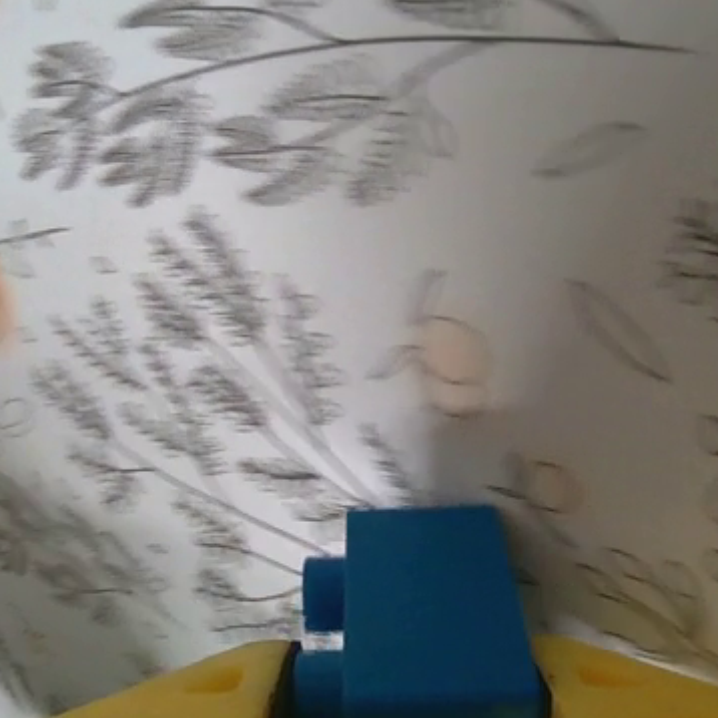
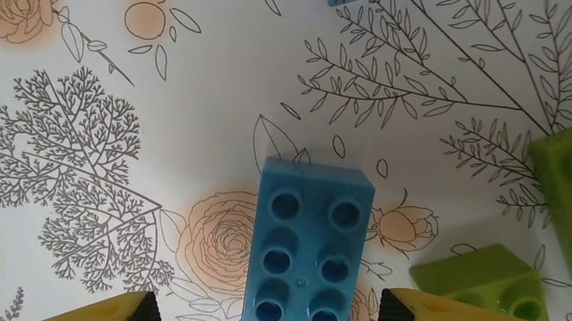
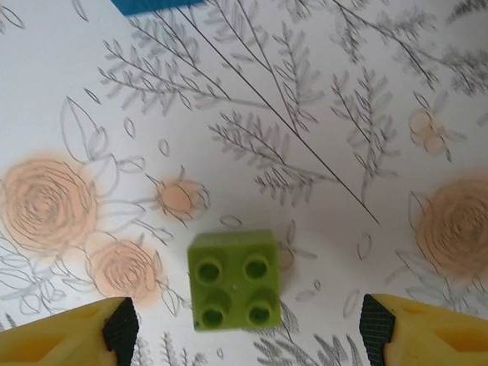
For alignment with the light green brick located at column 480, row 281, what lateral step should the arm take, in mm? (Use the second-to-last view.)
Roughly 62 mm to the right.
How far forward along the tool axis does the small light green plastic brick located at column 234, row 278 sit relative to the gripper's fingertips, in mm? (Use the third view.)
Approximately 20 mm.
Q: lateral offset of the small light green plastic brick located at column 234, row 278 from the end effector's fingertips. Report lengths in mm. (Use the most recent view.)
Best guess: 5 mm to the left.
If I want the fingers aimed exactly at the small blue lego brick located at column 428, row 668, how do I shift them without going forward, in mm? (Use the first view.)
You'd go 2 mm to the right and 10 mm up.
